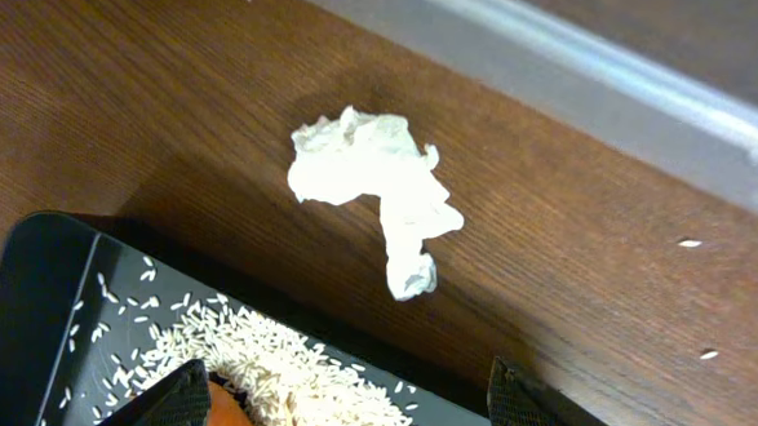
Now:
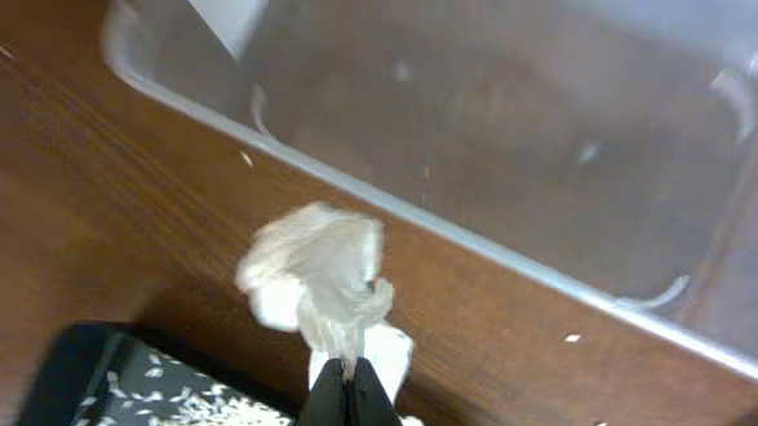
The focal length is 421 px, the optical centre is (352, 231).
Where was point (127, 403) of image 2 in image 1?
[121, 309]
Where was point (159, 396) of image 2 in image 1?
[156, 303]
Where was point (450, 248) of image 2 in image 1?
[527, 118]
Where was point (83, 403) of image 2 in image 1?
[75, 307]
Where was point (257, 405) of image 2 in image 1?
[272, 319]
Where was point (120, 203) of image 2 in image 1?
[83, 60]
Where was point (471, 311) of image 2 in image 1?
[550, 205]
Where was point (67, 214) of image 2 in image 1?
[20, 77]
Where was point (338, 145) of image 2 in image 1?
out of view
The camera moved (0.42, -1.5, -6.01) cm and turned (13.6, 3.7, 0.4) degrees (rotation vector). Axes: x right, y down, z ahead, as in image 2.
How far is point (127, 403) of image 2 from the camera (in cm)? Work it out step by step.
Match in image 1: (121, 309)
Lens distortion: small
Corrected for the turn = (121, 309) rotated by (-13.6, -3.7, -0.4) degrees = (65, 427)
Parallax in x = 65 - 127 = -62 px
Pixels from centre = 65 - 352 = -287 px
Depth = (focal length * move right - pixels from centre * move ahead) / parallax = (421 * 0.42 - (-287) * (-6.01)) / (-62) = (176.82 - 1724.87) / (-62) = -1548.05 / (-62) = 25.0 cm
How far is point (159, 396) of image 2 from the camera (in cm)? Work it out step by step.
Match in image 1: (156, 303)
Lens distortion: small
Corrected for the turn = (156, 303) rotated by (-13.6, -3.7, -0.4) degrees = (106, 419)
Parallax in x = 106 - 159 = -53 px
Pixels from centre = 106 - 352 = -246 px
Depth = (focal length * move right - pixels from centre * move ahead) / parallax = (421 * 0.42 - (-246) * (-6.01)) / (-53) = (176.82 - 1478.46) / (-53) = -1301.64 / (-53) = 24.6 cm
